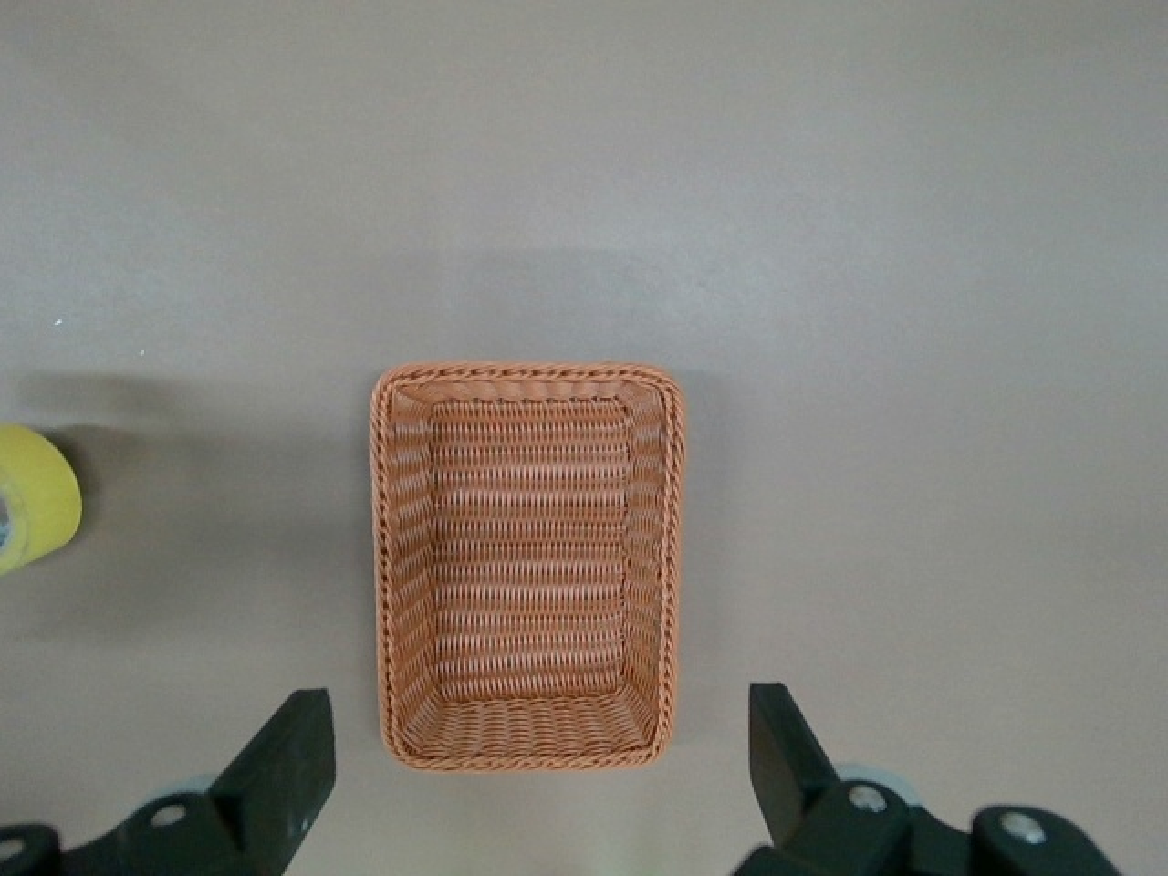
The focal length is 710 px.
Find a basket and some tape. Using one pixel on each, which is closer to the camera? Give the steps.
Basket: pixel (528, 566), depth ≈ 62.4 cm
Tape: pixel (35, 497), depth ≈ 54.3 cm
Compare the depths: 54.3 < 62.4
Answer: tape
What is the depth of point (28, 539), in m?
0.541
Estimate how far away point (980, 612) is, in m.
0.648
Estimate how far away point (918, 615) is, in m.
0.646
